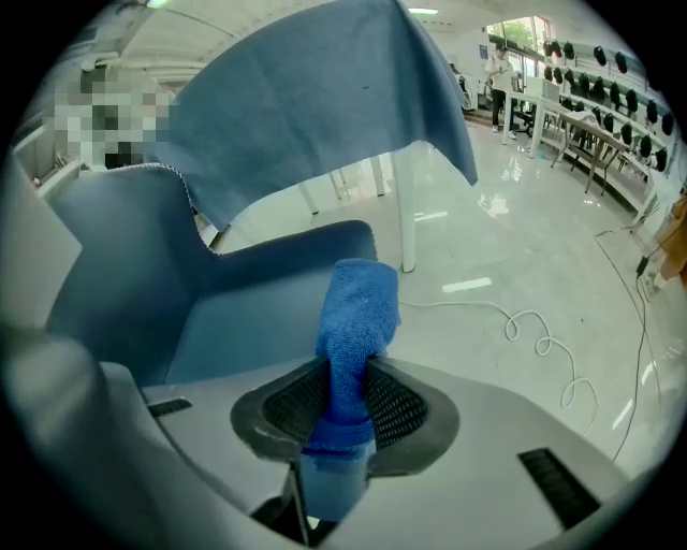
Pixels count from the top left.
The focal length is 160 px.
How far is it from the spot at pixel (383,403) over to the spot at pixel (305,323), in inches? about 5 in
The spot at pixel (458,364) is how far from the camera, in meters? about 0.42 m
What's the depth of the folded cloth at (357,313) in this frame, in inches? about 4 in
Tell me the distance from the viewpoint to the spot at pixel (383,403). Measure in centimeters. about 8 cm
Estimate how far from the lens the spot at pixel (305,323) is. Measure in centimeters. about 18 cm
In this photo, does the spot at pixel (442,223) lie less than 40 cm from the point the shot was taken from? no
